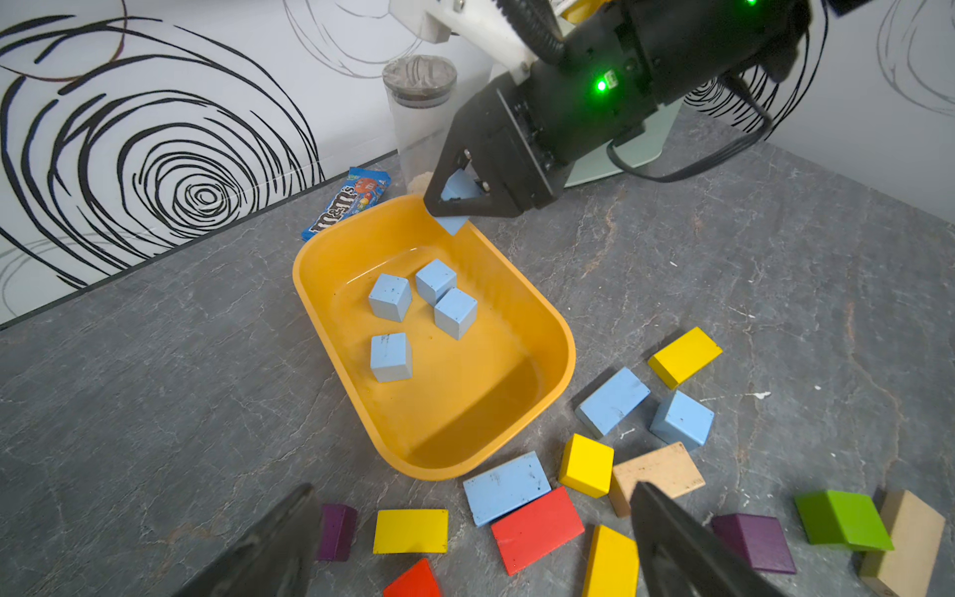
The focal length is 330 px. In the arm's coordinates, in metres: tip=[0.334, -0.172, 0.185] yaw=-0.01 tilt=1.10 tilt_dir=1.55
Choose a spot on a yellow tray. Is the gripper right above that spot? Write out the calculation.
Yellow tray: pixel (439, 419)
Going straight down, the gripper lands at: (471, 534)
Gap right in the image ≈ -0.027 m
Gap up in the image ≈ 0.077 m
Image right, in the arm's axes = (cos(yaw), sin(yaw)) = (cos(-0.01), sin(-0.01)) = (1.000, -0.010)
Image up, in the arm's axes = (-sin(yaw), cos(yaw)) = (0.010, 1.000)
Move = gap right · image right + gap up · image up = -0.027 · (1.000, -0.010) + 0.077 · (0.010, 1.000) = (-0.026, 0.077) m
Target = tip + move = (0.334, -0.172) + (-0.026, 0.077) = (0.308, -0.095) m
Distance to move = √((-0.026)² + 0.077²) = 0.081 m
Lined up (within 0.02 m)? 0.081 ≥ 0.02, so no
